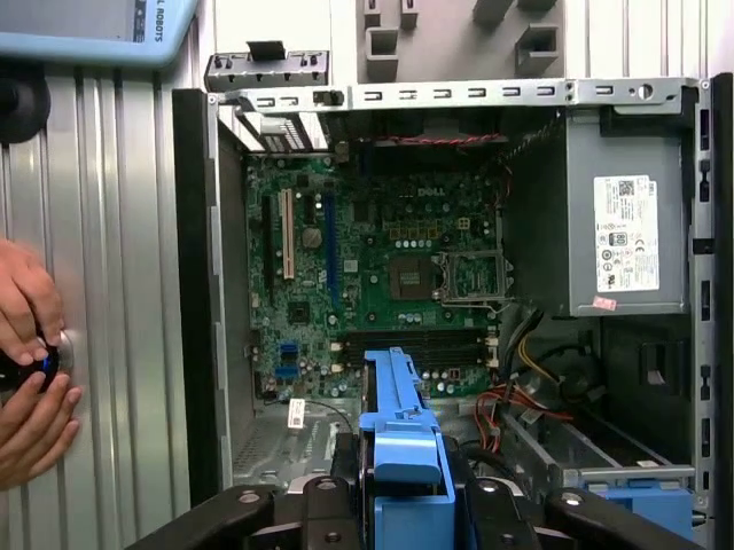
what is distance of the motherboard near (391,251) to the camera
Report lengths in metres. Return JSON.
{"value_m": 0.444}
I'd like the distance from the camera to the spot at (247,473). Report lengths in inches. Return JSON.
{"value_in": 12.9}
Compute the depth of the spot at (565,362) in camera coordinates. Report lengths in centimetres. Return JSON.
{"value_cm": 45.6}
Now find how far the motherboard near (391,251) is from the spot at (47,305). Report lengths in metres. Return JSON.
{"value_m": 0.338}
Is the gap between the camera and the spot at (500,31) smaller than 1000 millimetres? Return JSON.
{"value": true}
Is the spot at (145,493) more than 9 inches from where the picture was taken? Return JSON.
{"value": true}
